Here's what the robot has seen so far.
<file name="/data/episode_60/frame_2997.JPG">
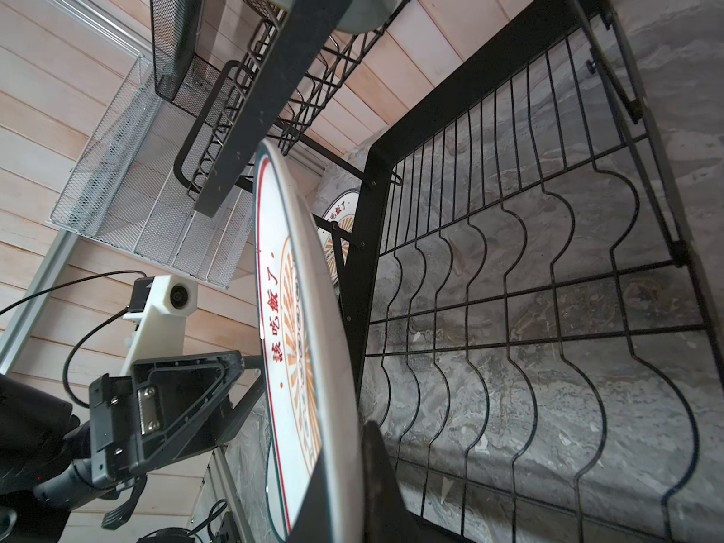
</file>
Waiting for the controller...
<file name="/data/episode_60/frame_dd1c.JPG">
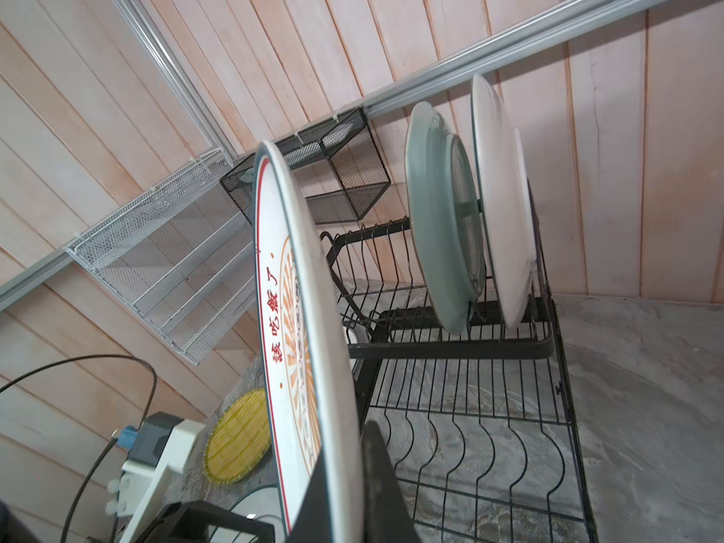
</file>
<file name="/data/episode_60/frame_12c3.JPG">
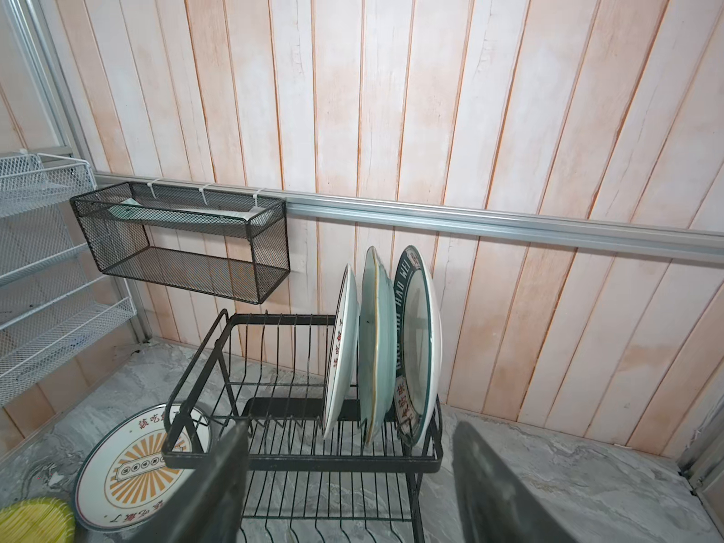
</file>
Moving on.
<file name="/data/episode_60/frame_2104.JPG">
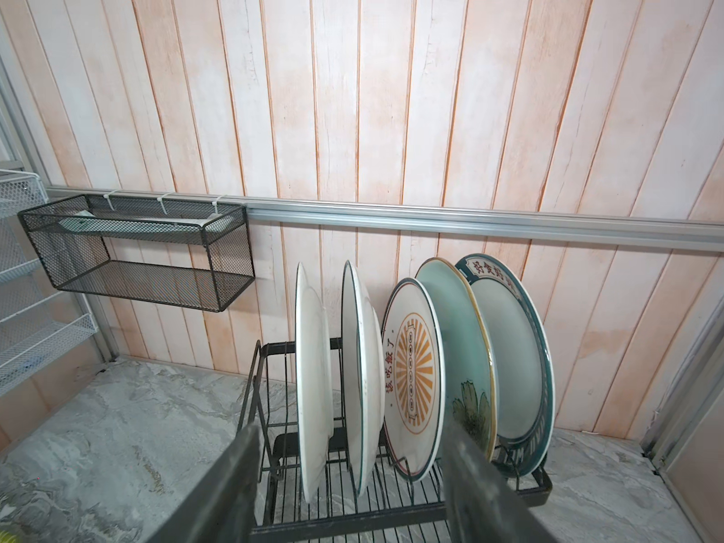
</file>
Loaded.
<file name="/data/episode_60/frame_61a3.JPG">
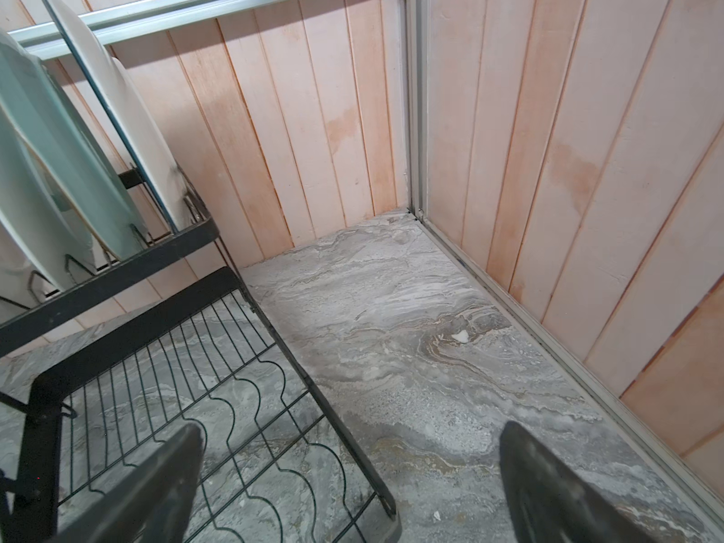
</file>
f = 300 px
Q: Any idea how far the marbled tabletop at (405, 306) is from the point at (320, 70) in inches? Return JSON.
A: {"value_in": 15.0}
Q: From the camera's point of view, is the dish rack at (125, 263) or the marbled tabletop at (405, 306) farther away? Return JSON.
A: {"value": "marbled tabletop"}
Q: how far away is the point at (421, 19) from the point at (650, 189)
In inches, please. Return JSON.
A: {"value_in": 14.9}
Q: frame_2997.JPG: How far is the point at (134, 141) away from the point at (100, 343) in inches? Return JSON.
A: {"value_in": 15.5}
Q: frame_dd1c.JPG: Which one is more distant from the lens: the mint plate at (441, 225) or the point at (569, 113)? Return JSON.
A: {"value": "point at (569, 113)"}
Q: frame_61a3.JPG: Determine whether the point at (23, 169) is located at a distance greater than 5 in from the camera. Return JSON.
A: {"value": true}
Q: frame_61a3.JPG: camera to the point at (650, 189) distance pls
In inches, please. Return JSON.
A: {"value_in": 11.1}
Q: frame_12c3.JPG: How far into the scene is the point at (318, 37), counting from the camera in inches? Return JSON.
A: {"value_in": 17.3}
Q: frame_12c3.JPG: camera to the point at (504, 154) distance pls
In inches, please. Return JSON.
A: {"value_in": 17.8}
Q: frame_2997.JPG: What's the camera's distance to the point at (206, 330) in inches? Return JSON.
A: {"value_in": 28.6}
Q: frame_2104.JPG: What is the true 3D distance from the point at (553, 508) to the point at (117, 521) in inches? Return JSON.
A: {"value_in": 25.6}
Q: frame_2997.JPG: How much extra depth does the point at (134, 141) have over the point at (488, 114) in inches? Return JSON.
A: {"value_in": 7.4}
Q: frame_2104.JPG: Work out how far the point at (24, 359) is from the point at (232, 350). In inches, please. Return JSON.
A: {"value_in": 13.7}
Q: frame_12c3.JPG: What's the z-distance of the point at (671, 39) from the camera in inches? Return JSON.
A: {"value_in": 14.3}
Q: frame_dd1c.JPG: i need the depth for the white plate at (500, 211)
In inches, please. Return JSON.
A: {"value_in": 7.5}
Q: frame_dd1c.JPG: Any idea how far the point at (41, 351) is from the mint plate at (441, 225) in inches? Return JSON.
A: {"value_in": 29.6}
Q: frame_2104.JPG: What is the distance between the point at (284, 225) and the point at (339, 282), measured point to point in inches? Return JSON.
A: {"value_in": 5.7}
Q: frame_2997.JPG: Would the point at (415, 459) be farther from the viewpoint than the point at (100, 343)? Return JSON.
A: {"value": false}
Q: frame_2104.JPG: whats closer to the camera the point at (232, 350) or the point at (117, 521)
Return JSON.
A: {"value": "point at (117, 521)"}
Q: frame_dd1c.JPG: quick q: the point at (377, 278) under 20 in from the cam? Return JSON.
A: {"value": false}
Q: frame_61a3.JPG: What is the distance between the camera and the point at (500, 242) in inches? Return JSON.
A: {"value_in": 19.1}
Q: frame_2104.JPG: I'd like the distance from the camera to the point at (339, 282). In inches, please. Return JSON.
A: {"value_in": 22.9}
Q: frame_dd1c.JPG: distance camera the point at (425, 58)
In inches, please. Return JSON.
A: {"value_in": 17.0}
